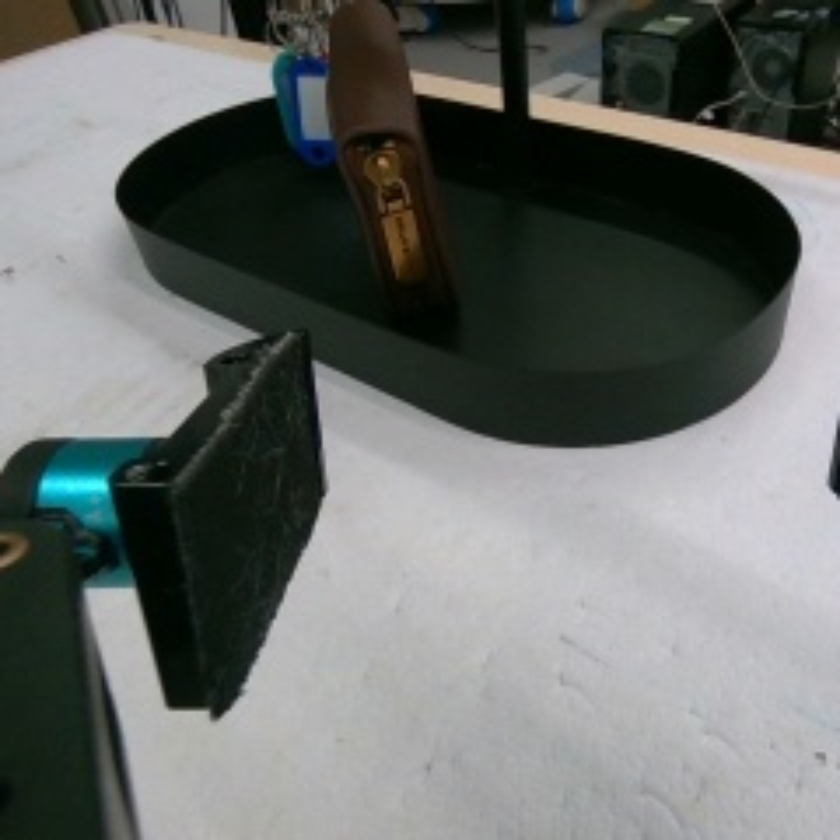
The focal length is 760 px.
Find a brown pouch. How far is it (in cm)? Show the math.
Pixel: (386, 166)
Opposite edges: (345, 171), (426, 152)
Apparent size = √((426 − 345)² + (171 − 152)²) = 83 px
Physical size ≈ 2.5 cm
Depth = focal length × physical size / apparent size = 760 × 2.5 / 83 = 22.9 cm
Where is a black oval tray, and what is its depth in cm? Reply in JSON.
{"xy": [628, 257], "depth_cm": 30.8}
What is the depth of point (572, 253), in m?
0.312
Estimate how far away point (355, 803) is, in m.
0.158
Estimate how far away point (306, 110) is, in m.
0.350
